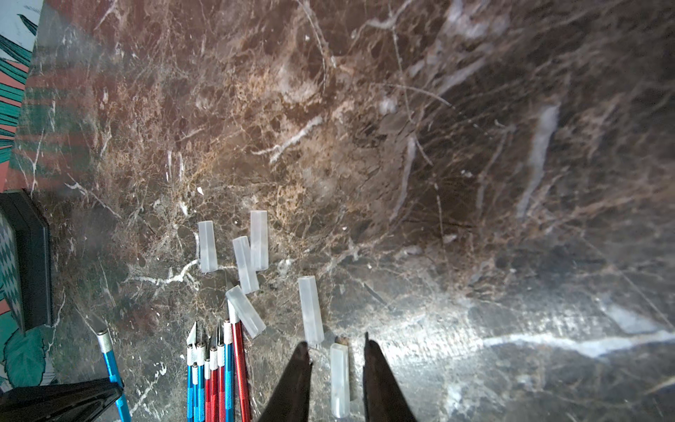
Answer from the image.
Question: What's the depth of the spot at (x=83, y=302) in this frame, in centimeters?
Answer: 39.2

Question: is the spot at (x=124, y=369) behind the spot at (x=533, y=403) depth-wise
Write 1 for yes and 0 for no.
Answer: 1

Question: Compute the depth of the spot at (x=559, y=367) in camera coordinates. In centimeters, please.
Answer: 10.4

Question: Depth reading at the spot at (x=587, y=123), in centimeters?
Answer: 9.0

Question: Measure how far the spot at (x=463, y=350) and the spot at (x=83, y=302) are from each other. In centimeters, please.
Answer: 55.8

